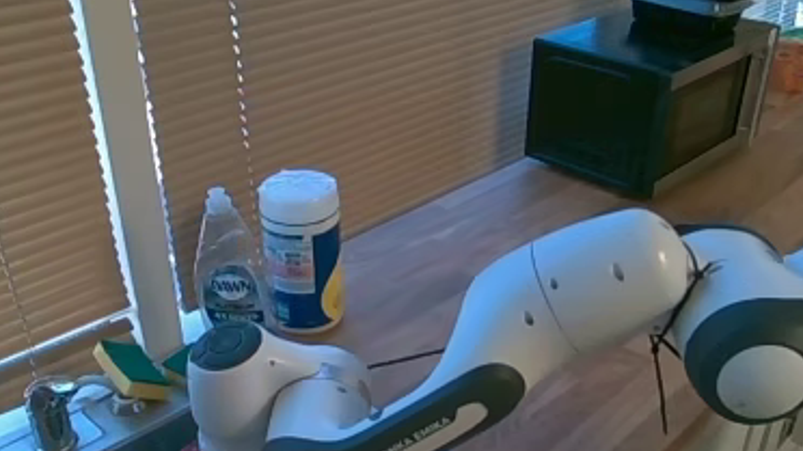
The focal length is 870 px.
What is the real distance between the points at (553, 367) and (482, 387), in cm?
7.3
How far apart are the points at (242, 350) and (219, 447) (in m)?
0.120
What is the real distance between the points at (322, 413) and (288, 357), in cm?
6.8
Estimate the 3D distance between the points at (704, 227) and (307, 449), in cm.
40.4
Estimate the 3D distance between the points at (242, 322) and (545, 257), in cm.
29.8
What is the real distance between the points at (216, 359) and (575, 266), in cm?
33.5
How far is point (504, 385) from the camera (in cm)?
72.1
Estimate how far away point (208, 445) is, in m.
0.872
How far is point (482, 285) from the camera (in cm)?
75.5
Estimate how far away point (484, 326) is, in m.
0.731
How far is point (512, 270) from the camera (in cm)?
74.0
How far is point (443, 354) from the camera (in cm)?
74.4
